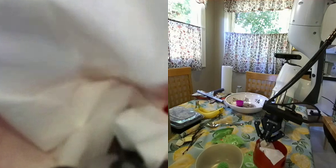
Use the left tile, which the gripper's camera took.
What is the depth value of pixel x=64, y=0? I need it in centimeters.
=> 13.4 centimeters
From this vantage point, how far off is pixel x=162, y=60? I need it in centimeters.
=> 15.2 centimeters
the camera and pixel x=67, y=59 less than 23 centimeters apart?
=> Yes
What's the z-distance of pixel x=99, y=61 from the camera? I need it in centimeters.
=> 14.9 centimeters
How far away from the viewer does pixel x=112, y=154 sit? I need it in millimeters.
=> 151 millimeters
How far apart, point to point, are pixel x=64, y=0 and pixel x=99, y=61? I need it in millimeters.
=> 27 millimeters
